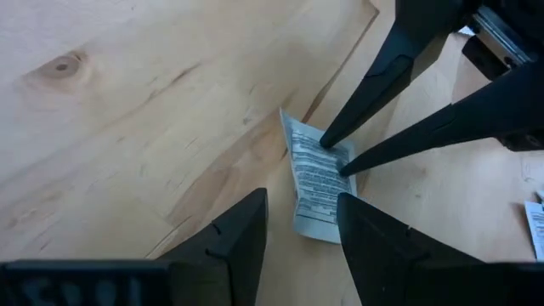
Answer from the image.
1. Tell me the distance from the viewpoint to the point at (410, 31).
around 10.8 cm
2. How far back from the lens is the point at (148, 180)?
around 9.4 cm
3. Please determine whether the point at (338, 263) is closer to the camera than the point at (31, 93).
no
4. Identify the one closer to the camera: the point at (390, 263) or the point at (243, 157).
the point at (390, 263)
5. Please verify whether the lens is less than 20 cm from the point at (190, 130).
yes
